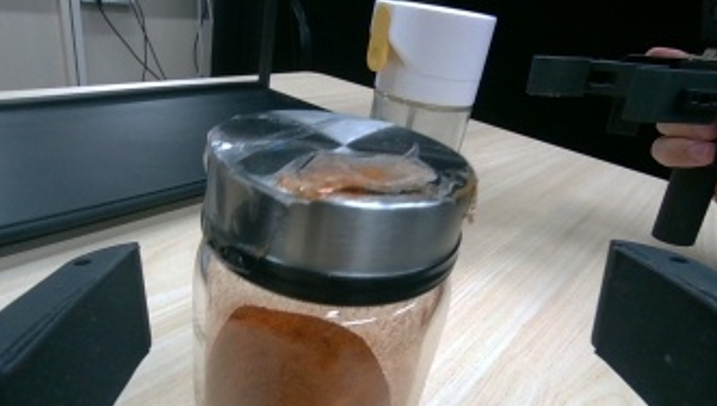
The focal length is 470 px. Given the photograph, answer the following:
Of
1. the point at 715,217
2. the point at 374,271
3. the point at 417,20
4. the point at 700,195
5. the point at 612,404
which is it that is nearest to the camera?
the point at 374,271

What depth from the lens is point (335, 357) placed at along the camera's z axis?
0.273 feet

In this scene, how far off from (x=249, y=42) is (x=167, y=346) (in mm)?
1282

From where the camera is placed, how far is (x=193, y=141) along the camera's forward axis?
14.23 inches

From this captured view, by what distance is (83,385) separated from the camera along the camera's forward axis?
6.5 cm

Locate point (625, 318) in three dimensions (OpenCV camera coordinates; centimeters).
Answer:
(5.5, 2.4, 9.9)

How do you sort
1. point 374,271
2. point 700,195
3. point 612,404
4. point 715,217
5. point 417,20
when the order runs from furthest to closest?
point 715,217 > point 700,195 > point 417,20 > point 612,404 > point 374,271

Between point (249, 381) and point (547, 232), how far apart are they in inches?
11.27

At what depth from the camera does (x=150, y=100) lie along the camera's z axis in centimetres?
43.7

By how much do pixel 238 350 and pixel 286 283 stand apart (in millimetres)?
20

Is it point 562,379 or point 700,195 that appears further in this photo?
point 700,195

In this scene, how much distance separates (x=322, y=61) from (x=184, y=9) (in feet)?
2.053

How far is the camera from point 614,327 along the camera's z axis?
103 mm

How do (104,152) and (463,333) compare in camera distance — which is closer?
(463,333)

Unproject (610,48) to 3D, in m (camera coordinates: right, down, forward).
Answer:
(0.501, -0.307, 0.973)

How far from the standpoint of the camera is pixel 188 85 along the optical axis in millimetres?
483

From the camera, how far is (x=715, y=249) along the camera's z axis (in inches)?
13.66

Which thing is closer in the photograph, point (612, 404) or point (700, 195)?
point (612, 404)

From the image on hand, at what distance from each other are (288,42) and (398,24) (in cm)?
142.5

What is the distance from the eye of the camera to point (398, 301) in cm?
8.3

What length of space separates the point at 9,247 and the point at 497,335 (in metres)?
0.241

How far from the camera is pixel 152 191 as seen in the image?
27.5 cm

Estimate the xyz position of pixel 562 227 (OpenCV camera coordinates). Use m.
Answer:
(0.145, 0.018, 0.342)
